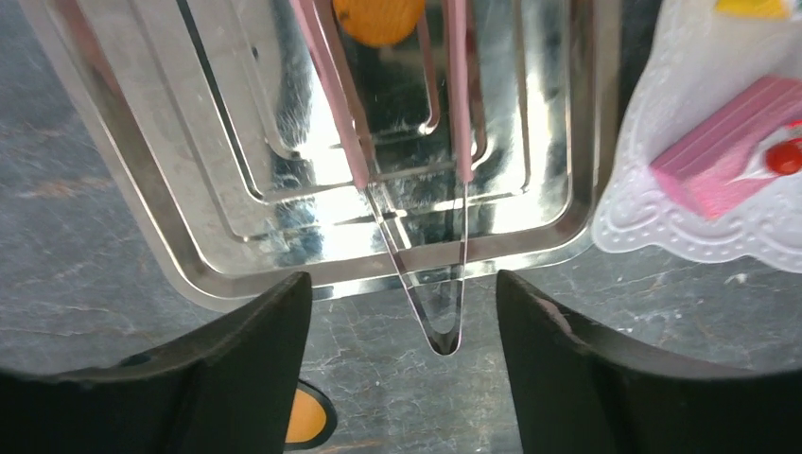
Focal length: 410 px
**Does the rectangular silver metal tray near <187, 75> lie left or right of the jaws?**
Left.

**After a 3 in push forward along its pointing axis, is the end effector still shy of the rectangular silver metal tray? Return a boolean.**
True

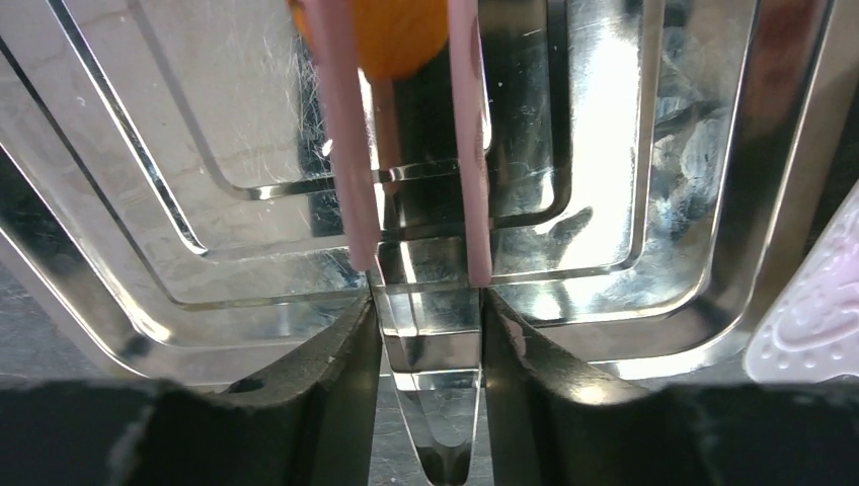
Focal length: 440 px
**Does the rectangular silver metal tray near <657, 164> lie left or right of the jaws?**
Right.

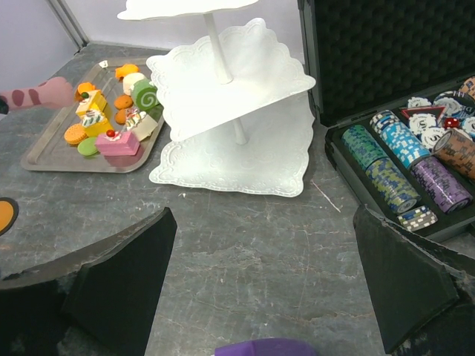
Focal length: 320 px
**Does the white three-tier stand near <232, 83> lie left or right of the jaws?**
Left.

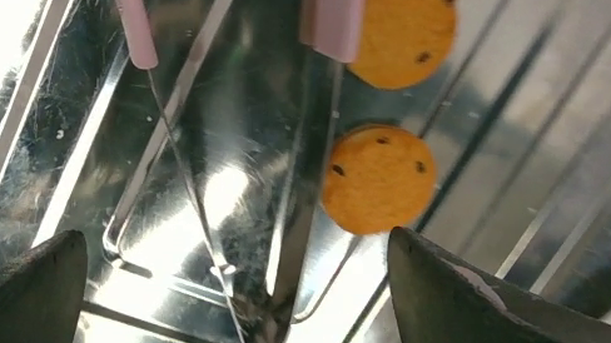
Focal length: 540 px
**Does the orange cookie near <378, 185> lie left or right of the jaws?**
Right.

